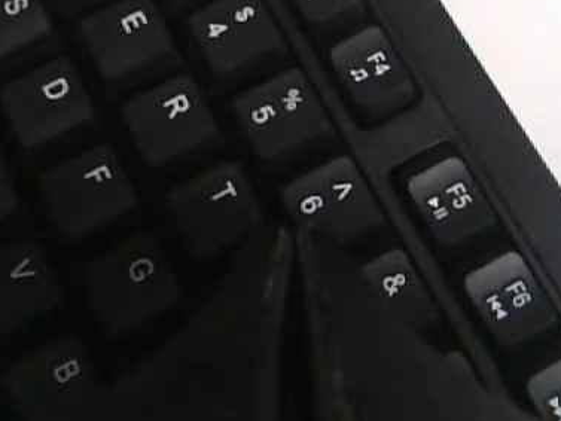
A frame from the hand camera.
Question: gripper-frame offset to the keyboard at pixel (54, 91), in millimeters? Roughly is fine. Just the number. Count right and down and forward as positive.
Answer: -45, -29, +32

